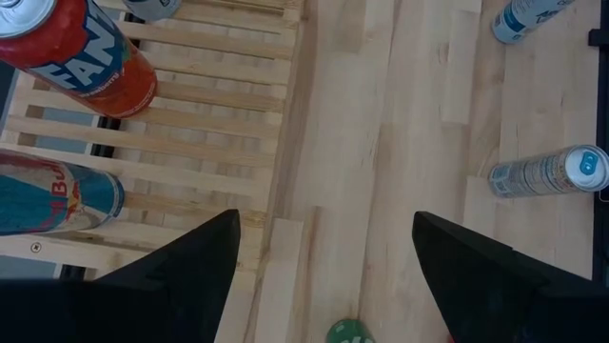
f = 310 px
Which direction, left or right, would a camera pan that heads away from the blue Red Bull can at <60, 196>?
Right.
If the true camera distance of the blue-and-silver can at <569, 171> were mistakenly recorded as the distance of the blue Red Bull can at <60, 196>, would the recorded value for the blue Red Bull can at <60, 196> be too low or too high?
Too high.
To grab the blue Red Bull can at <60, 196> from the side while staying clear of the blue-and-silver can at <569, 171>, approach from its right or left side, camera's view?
Left.
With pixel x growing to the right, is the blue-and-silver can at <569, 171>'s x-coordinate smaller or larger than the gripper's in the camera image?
Larger.
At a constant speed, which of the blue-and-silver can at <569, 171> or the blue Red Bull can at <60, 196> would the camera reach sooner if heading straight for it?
The blue Red Bull can.
